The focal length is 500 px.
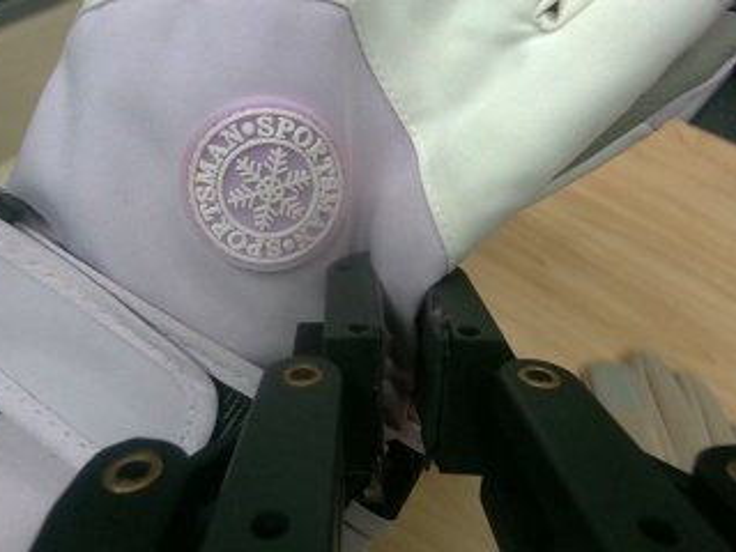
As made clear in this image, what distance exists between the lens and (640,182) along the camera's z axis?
34.9cm

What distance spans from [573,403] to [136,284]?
80 mm

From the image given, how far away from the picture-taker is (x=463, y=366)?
7.8cm

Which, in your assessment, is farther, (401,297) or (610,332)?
(610,332)

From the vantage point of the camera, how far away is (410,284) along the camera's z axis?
0.098m

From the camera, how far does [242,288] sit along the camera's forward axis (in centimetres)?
9.9

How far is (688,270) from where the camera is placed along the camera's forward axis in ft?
1.010

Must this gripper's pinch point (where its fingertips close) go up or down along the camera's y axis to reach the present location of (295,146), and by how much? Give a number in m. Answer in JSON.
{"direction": "up", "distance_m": 0.030}

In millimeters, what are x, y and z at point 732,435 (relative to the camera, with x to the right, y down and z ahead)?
(177, 78, 251)

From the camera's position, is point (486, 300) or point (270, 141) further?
point (486, 300)

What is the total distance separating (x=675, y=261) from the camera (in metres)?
0.312

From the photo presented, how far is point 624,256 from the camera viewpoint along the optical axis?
1.022ft

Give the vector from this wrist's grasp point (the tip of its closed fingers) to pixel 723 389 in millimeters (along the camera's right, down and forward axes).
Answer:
(179, 52, 152)

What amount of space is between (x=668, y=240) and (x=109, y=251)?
0.329 meters

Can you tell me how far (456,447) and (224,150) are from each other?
2.61 inches

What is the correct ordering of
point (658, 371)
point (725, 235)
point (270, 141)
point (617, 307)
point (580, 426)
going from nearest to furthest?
point (580, 426)
point (270, 141)
point (658, 371)
point (617, 307)
point (725, 235)

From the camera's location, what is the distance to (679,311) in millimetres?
291

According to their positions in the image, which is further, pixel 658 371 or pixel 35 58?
pixel 35 58

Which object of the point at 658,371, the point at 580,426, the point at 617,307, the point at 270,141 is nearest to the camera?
the point at 580,426

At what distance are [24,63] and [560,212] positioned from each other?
0.353 meters

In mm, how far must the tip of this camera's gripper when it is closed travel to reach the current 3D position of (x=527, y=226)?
233

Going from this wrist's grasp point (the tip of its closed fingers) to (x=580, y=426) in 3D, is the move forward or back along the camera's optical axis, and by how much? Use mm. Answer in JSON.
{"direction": "back", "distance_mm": 52}

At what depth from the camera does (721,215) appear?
1.100ft

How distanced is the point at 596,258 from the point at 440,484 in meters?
0.169

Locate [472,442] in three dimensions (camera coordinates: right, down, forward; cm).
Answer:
(1.7, 2.7, 8.1)

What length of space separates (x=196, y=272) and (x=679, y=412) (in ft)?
0.839

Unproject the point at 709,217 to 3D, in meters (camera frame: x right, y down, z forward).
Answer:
(0.221, -0.038, 0.334)
